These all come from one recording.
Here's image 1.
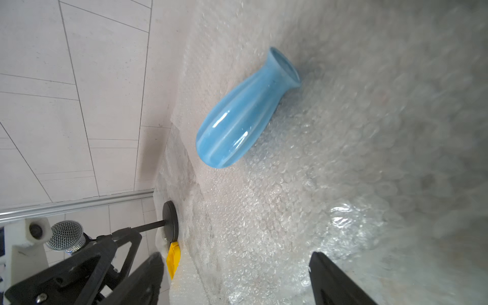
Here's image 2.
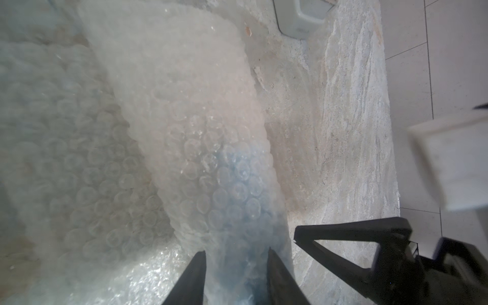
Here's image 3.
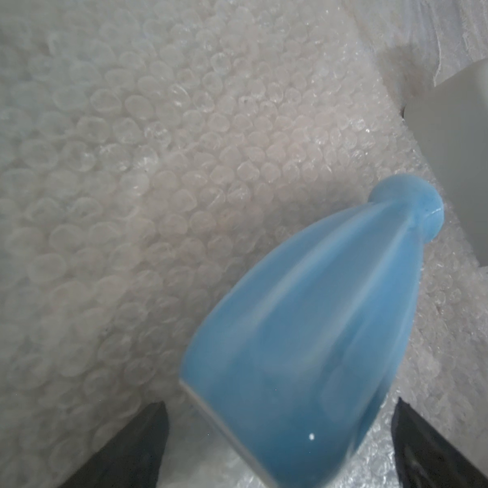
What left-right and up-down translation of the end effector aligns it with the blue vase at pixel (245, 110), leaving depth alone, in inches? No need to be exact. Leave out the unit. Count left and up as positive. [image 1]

+0, +2

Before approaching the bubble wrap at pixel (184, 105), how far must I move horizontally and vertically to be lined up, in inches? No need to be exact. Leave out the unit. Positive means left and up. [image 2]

+1, +3

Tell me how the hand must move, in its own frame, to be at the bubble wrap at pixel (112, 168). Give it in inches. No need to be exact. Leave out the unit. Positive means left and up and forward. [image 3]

+2, +3, +1

